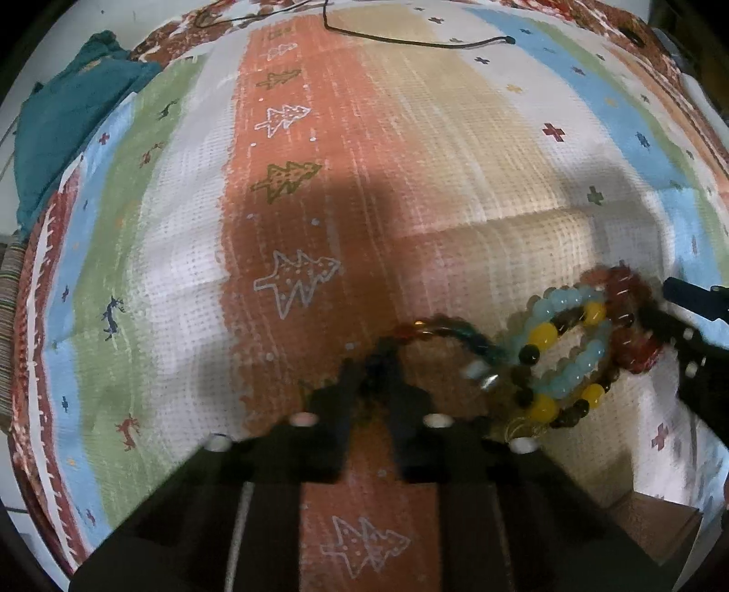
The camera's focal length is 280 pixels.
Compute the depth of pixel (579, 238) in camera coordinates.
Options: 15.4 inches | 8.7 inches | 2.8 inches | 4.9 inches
4.9 inches
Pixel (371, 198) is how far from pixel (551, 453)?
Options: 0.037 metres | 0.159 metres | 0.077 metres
0.159 metres
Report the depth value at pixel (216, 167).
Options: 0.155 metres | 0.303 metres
0.155 metres
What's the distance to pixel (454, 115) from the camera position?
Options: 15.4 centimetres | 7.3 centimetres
15.4 centimetres
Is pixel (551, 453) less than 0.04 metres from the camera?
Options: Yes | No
No
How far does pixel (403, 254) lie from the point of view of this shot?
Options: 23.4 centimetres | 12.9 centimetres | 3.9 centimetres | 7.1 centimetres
12.9 centimetres
